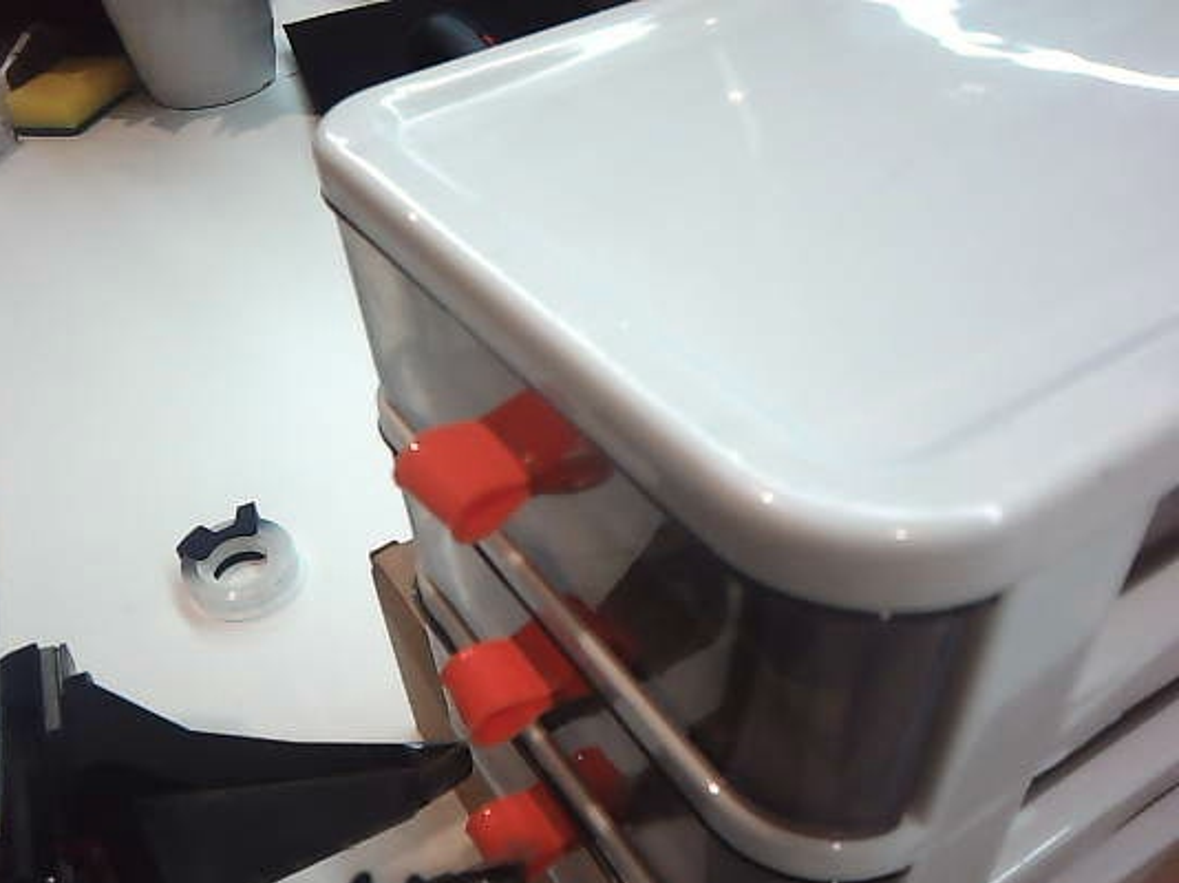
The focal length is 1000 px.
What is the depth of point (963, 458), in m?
0.085
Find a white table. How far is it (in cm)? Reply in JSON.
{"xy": [32, 356], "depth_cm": 60.0}
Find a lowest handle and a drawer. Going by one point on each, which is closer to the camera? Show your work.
Lowest handle: pixel (522, 831), depth ≈ 19.8 cm
Drawer: pixel (804, 307), depth ≈ 10.5 cm
Compare the depths: 10.5 < 19.8
Closer to the camera: drawer
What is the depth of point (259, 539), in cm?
43.8
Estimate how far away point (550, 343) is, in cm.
10.9
